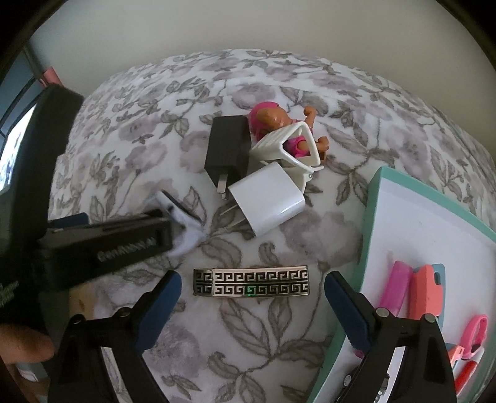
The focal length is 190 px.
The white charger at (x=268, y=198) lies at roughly 127 millimetres from the camera.
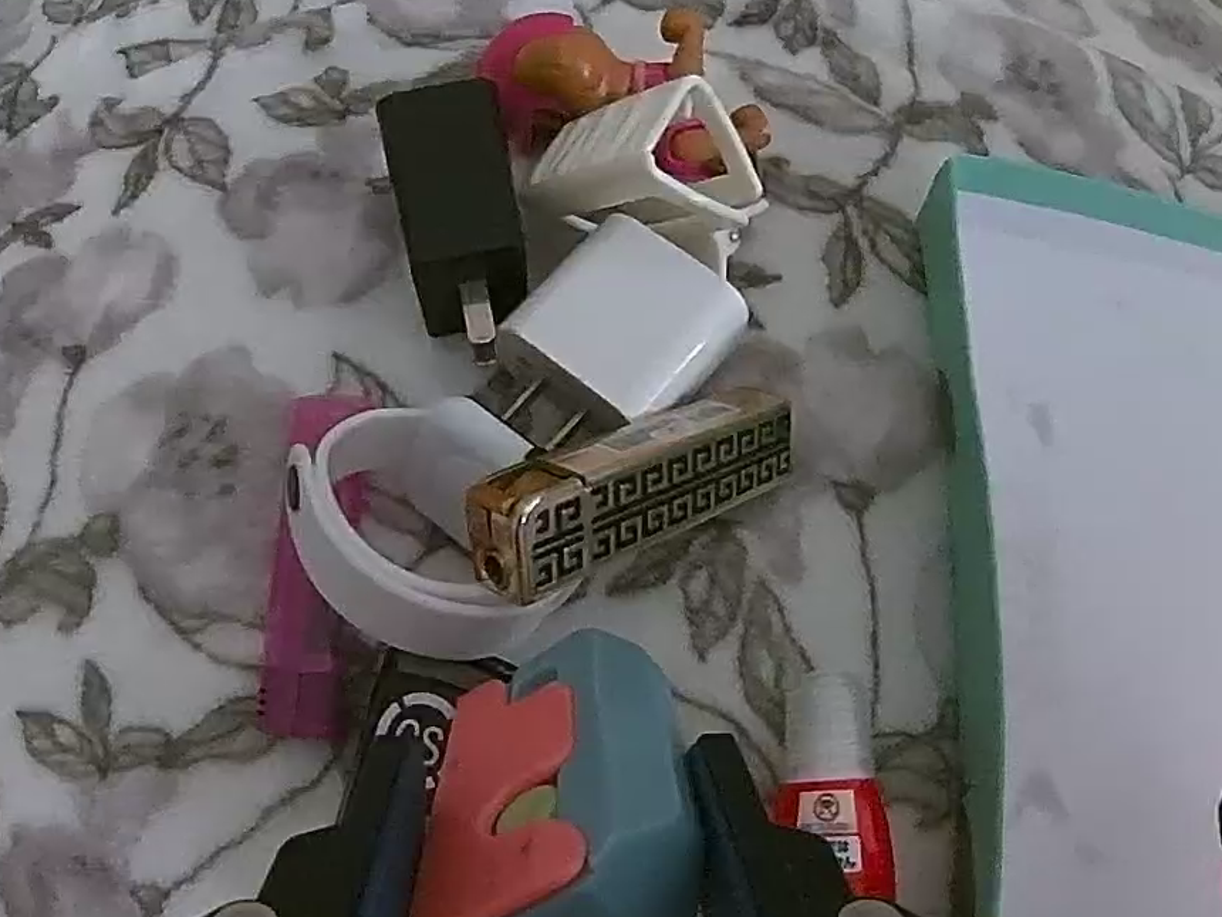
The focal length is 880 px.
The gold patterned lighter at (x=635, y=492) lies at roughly 164 millimetres from the camera.
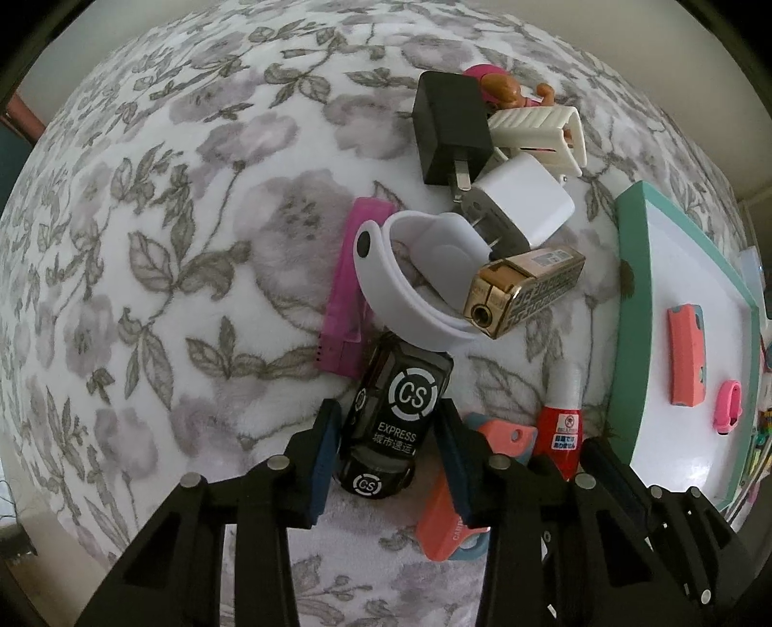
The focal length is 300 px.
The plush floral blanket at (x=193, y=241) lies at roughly 128 millimetres from the camera.
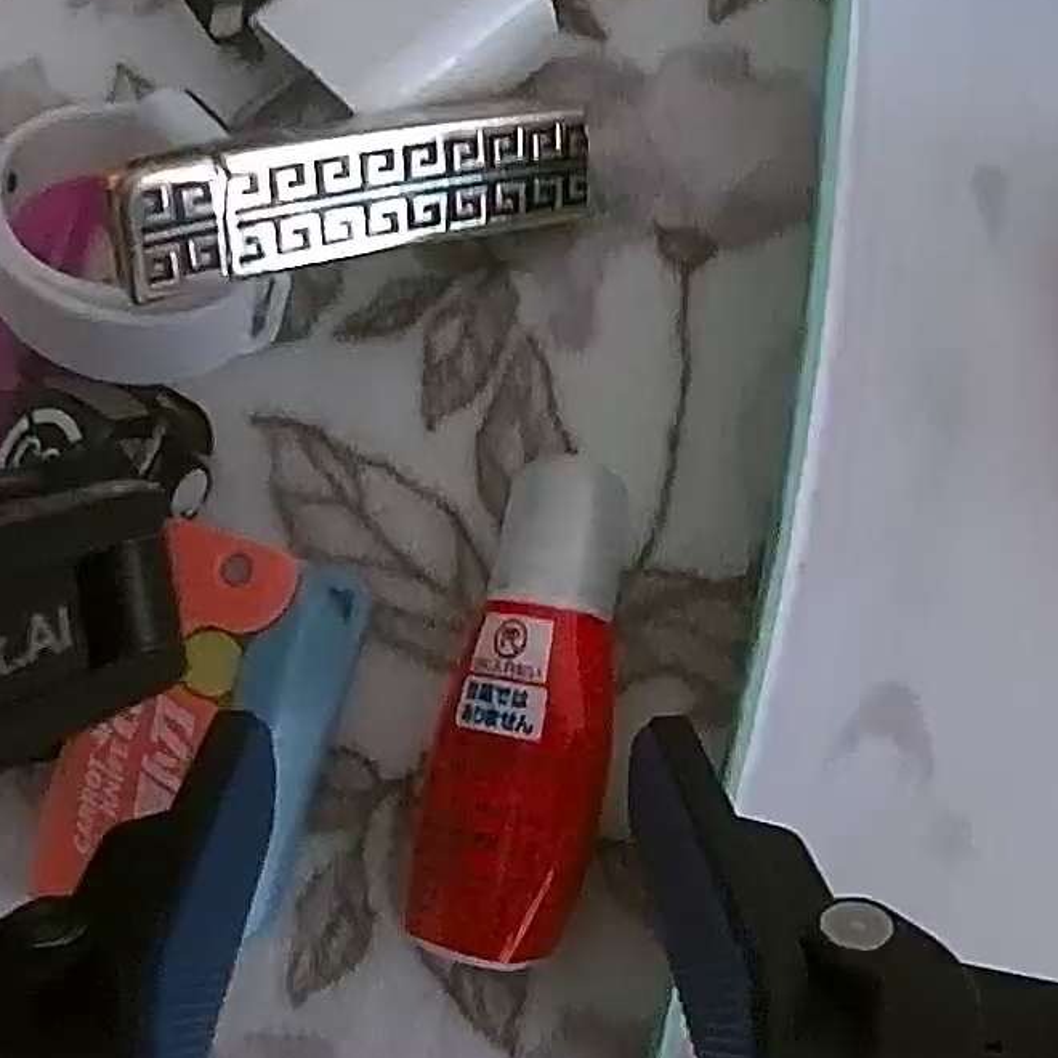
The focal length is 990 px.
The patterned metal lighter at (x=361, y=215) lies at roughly 148 millimetres from the camera.
